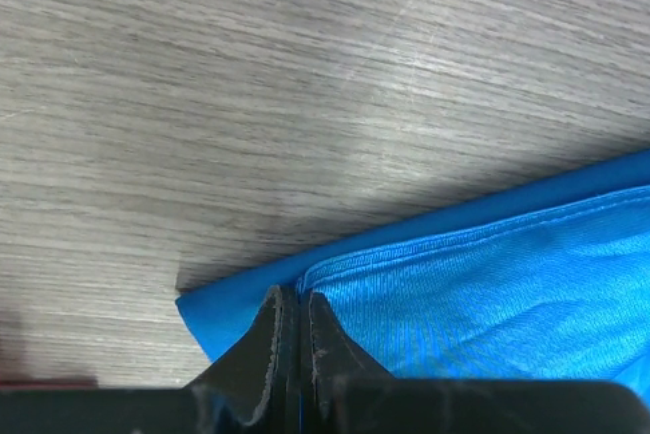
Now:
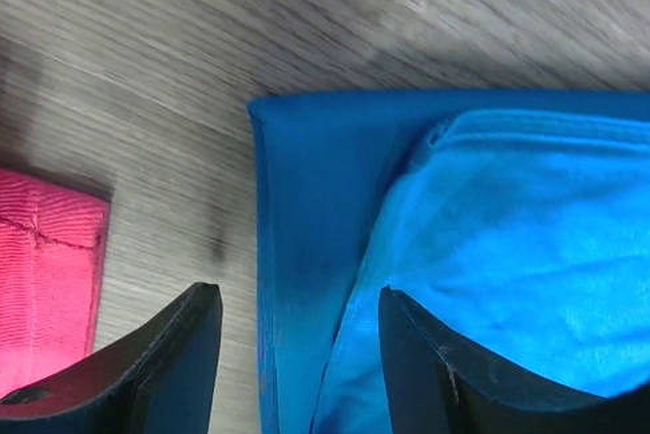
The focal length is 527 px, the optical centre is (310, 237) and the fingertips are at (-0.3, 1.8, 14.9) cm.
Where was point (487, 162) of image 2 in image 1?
[358, 287]
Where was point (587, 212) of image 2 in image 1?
[470, 289]
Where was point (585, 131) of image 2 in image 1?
[416, 249]
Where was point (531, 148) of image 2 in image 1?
[385, 269]
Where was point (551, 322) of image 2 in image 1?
[504, 370]
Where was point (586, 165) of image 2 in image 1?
[441, 265]
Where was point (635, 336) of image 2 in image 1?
[582, 358]
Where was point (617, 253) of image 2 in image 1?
[523, 307]
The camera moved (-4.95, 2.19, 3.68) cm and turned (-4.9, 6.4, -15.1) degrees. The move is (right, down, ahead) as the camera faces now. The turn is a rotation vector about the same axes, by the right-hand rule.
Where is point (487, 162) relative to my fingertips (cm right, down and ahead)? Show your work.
Match in image 1: (358, 287)
Lens distortion: small
With the camera's turn undone = (358, 287) rotated by (4.9, -6.4, 15.1) degrees = (291, 245)
Parallax in x = 291 − 487 = -196 px
Pixels from centre = 291 − 310 = -19 px
Depth = (focal length × move right − pixels from centre × move ahead) ÷ parallax = (527 × (-4.95) − (-19) × 3.68) ÷ (-196) = (-2608.65 − (-69.92)) ÷ (-196) = -2538.73 ÷ (-196) = 13.0 cm
Right of the camera = (x − centre x) × depth ÷ focal length = (487 − 310) × 13.0 ÷ 527 = 4.4 cm
Down from the camera = (y − centre y) × depth ÷ focal length = (162 − 237) × 13.0 ÷ 527 = -1.9 cm
Offset = (right, down, depth) − fingertips = (4.4, -1.9, 13.0) − (-0.3, 1.8, 14.9) = (4.7, -3.7, -1.9) cm
Between the fingers? no
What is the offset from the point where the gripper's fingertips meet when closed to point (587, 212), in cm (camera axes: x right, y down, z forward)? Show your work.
Match in image 1: (470, 289)
Lens distortion: small
With the camera's turn undone = (470, 289) rotated by (4.9, -6.4, 15.1) degrees = (395, 274)
Parallax in x = 395 − 587 = -192 px
Pixels from centre = 395 − 310 = 85 px
Depth = (focal length × move right − pixels from centre × move ahead) ÷ parallax = (527 × (-4.95) − 85 × 3.68) ÷ (-192) = (-2608.65 − 312.8) ÷ (-192) = -2921.45 ÷ (-192) = 15.2 cm
Right of the camera = (x − centre x) × depth ÷ focal length = (587 − 310) × 15.2 ÷ 527 = 8.0 cm
Down from the camera = (y − centre y) × depth ÷ focal length = (212 − 237) × 15.2 ÷ 527 = -0.7 cm
Offset = (right, down, depth) − fingertips = (8.0, -0.7, 15.2) − (-0.3, 1.8, 14.9) = (8.3, -2.5, 0.3) cm
Between the fingers? no
